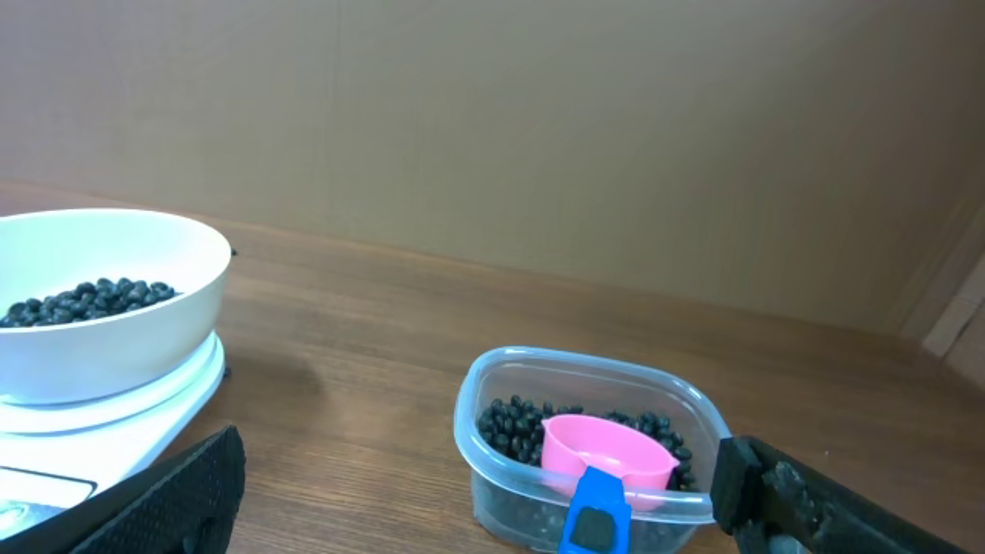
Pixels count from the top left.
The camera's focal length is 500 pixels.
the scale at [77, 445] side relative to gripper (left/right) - left
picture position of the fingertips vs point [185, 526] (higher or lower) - higher
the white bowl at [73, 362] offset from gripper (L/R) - 212 millimetres to the left
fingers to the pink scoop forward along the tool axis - 168 millimetres
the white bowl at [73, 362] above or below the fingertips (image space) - above
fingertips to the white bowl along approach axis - 137 millimetres
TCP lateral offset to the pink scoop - 61 millimetres to the right
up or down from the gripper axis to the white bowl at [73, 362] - down
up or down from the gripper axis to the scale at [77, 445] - down
